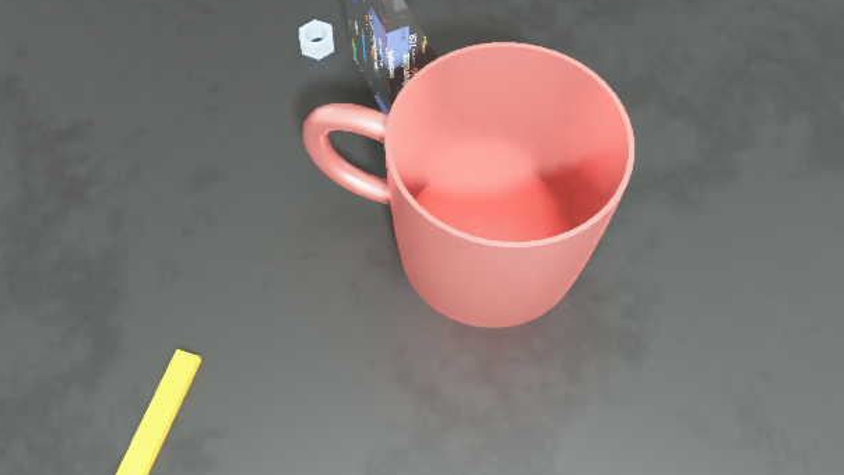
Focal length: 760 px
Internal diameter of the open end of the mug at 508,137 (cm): 8.2
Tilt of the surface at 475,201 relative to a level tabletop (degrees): 0
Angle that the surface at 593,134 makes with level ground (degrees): 89
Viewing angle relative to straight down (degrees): 29
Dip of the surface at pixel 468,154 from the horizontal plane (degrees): 85
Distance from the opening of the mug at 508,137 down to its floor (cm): 7.2
